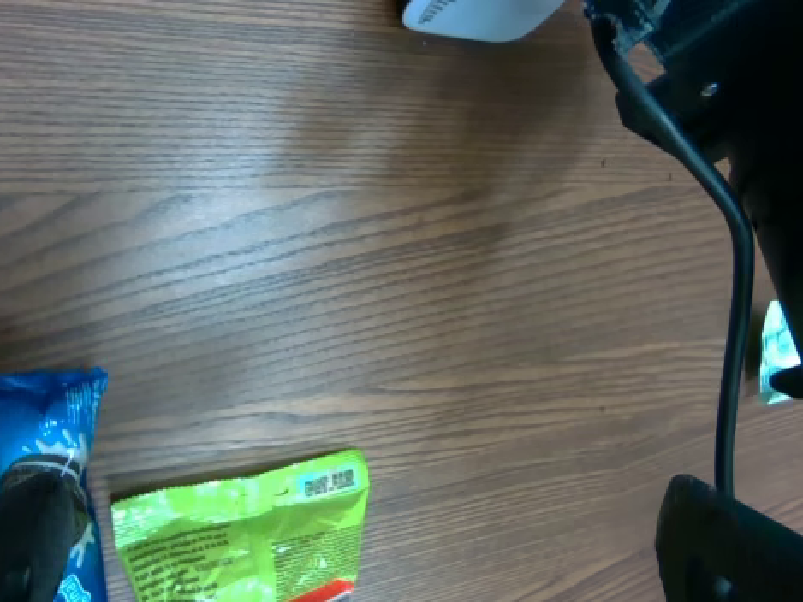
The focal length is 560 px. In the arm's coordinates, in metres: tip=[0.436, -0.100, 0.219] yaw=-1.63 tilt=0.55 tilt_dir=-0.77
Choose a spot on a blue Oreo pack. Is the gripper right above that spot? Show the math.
Blue Oreo pack: pixel (36, 407)
Going straight down, the gripper lands at: (201, 351)
Error right in the picture ≈ -0.076 m
Error up in the picture ≈ -0.021 m
Picture right, in the arm's axes = (cos(yaw), sin(yaw)) = (cos(-1.63), sin(-1.63)) = (-0.059, -0.998)
Picture up, in the arm's axes = (-sin(yaw), cos(yaw)) = (0.998, -0.059)
Move = error right × picture right + error up × picture up = -0.076 × (-0.059, -0.998) + (-0.021) × (0.998, -0.059) = (-0.016, 0.077) m
Goal = tip + move = (0.436, -0.100) + (-0.016, 0.077) = (0.420, -0.023) m
Length of the move = √((-0.016)² + 0.077²) = 0.079 m
Lined up (within 0.02 m)? 0.079 ≥ 0.02, so no
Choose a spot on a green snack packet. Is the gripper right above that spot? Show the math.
Green snack packet: pixel (238, 546)
Going straight down, the gripper lands at: (201, 351)
Error right in the picture ≈ 0.017 m
Error up in the picture ≈ -0.106 m
Picture right, in the arm's axes = (cos(yaw), sin(yaw)) = (cos(-1.63), sin(-1.63)) = (-0.059, -0.998)
Picture up, in the arm's axes = (-sin(yaw), cos(yaw)) = (0.998, -0.059)
Move = error right × picture right + error up × picture up = 0.017 × (-0.059, -0.998) + (-0.106) × (0.998, -0.059) = (-0.107, -0.011) m
Goal = tip + move = (0.436, -0.100) + (-0.107, -0.011) = (0.329, -0.111) m
Length of the move = √((-0.107)² + (-0.011)²) = 0.108 m
Lined up (within 0.02 m)? 0.108 ≥ 0.02, so no
